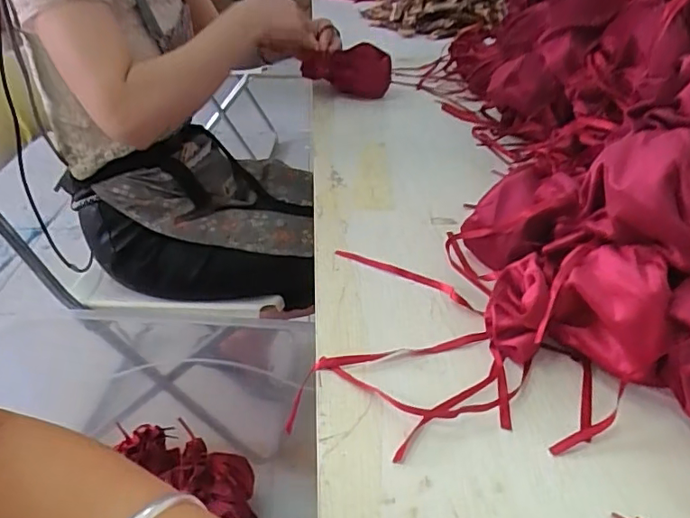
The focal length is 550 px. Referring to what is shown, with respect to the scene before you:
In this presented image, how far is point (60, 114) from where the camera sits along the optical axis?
2.701 ft

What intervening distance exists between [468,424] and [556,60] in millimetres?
441

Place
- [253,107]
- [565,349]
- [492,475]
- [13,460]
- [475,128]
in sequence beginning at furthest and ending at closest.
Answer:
[253,107]
[475,128]
[565,349]
[492,475]
[13,460]

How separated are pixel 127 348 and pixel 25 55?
487 mm

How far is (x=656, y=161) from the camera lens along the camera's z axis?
0.337m

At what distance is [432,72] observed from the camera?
0.962 meters

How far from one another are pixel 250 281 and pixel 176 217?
0.524ft

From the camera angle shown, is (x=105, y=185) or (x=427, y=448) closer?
(x=427, y=448)

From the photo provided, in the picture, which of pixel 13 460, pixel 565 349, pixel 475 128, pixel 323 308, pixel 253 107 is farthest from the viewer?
pixel 253 107

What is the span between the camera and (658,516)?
0.985 feet

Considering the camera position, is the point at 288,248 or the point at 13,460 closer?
the point at 13,460

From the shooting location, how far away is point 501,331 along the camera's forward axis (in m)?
0.397

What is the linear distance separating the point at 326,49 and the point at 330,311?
23.32 inches

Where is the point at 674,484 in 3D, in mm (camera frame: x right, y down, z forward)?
(189, 129, 317)

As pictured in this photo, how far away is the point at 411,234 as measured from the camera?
555 mm

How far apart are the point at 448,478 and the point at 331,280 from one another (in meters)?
0.204

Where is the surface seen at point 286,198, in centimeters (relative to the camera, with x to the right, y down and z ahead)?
(-11.3, -11.7, 106.0)

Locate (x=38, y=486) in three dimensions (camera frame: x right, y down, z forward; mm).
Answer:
(-138, 102, 247)

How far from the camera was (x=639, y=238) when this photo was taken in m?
0.363

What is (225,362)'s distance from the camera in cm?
94.8

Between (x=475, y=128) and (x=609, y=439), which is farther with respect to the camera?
(x=475, y=128)

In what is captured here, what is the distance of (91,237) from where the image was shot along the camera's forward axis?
916mm

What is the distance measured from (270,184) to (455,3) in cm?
60.8
